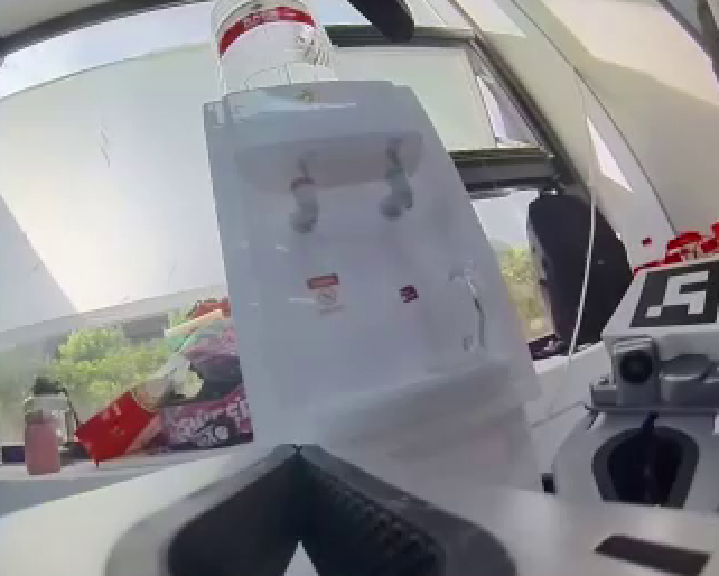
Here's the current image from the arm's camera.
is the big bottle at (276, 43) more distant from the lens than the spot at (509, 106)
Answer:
No.
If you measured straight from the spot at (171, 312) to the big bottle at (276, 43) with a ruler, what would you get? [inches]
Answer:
Taking depth into account, the spot at (171, 312) and the big bottle at (276, 43) are 29.6 in apart.
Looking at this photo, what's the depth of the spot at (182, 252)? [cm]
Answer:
From the lens, the spot at (182, 252) is about 92.9 cm away.
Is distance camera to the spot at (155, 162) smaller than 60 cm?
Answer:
No.
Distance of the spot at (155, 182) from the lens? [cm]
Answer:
Measured from the camera, the spot at (155, 182) is 97.6 cm away.
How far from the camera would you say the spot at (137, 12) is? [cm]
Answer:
The estimated depth of the spot at (137, 12) from the camera is 124.5 cm.
